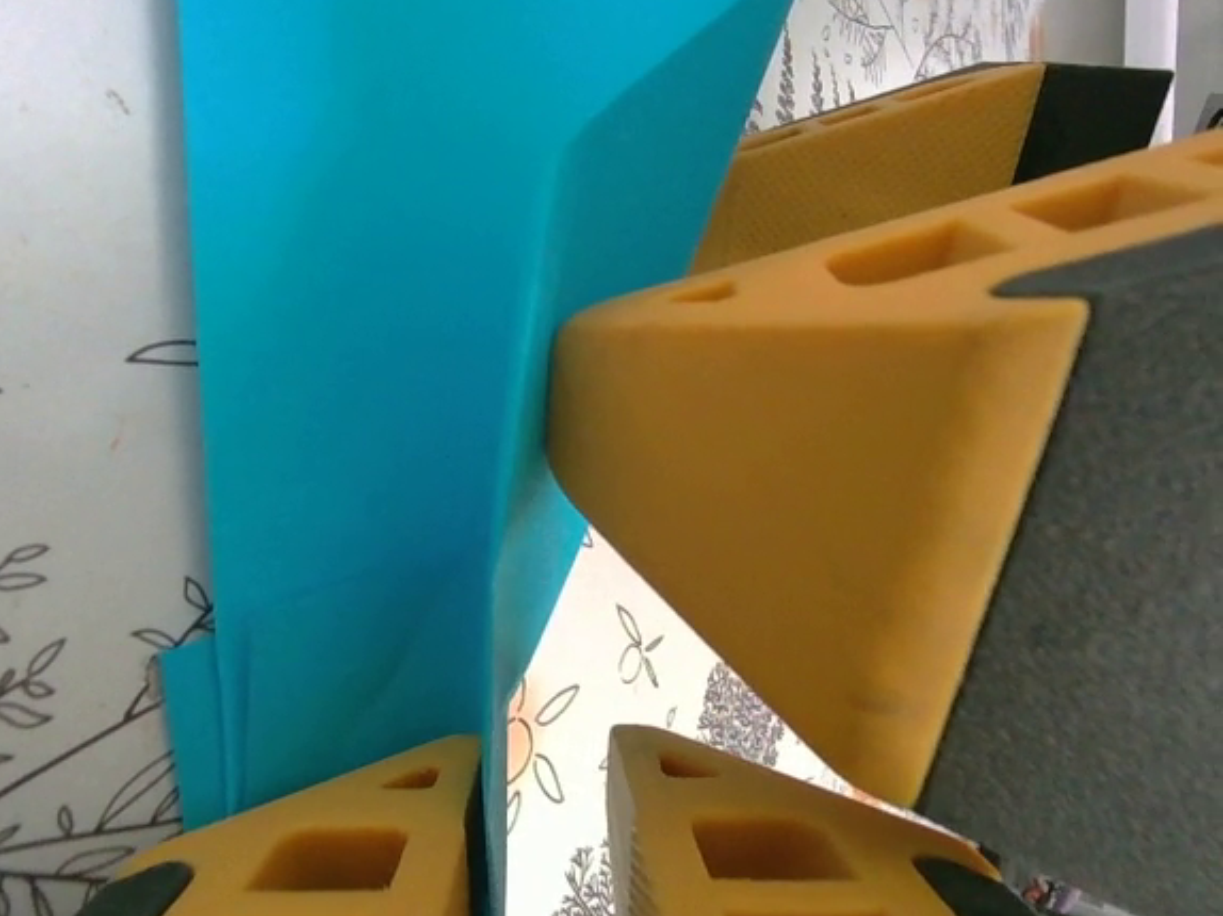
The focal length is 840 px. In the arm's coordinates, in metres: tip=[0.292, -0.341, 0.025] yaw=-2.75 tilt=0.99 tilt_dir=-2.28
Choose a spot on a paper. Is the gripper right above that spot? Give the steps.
Paper: pixel (373, 333)
Going straight down, the gripper lands at: (549, 770)
Offset right in the image ≈ -0.017 m
Offset up in the image ≈ 0.047 m
Image right, in the arm's axes = (cos(yaw), sin(yaw)) = (cos(-2.75), sin(-2.75)) = (-0.924, -0.382)
Image up, in the arm's axes = (-sin(yaw), cos(yaw)) = (0.382, -0.924)
Move = offset right × image right + offset up × image up = -0.017 × (-0.924, -0.382) + 0.047 × (0.382, -0.924) = (0.034, -0.037) m
New position = tip + move = (0.292, -0.341) + (0.034, -0.037) = (0.326, -0.378) m
Length of the move = √(0.034² + (-0.037)²) = 0.050 m
Lined up (within 0.02 m)? 0.050 ≥ 0.02, so no
